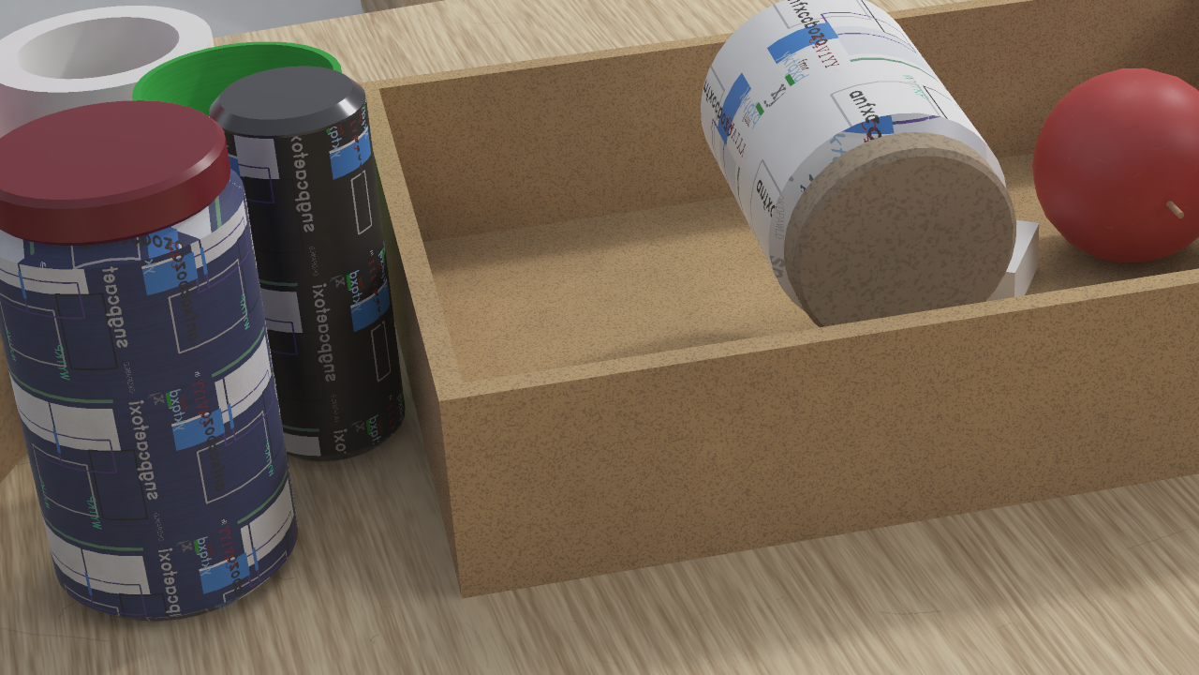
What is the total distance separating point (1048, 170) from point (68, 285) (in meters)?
0.39

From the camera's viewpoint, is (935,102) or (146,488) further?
(935,102)

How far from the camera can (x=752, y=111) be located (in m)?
0.76

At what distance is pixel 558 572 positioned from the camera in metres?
0.70

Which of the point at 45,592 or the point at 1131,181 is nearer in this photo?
the point at 45,592

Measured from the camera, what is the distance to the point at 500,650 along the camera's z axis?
67.4cm

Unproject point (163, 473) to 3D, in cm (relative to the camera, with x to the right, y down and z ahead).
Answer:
(-13.4, 4.2, 66.5)

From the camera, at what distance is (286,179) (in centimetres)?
71.5

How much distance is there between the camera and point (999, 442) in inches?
28.00

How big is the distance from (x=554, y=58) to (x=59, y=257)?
1.027 ft

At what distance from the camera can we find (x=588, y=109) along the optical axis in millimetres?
901

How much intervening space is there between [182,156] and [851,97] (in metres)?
0.23

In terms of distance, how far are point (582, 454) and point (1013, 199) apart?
1.022 feet

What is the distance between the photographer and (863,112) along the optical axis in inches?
28.10

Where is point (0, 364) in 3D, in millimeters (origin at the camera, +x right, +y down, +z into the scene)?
(-214, 10, 769)

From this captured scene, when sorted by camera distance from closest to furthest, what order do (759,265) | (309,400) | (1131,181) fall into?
(309,400) < (1131,181) < (759,265)

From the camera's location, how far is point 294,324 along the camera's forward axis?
0.74m
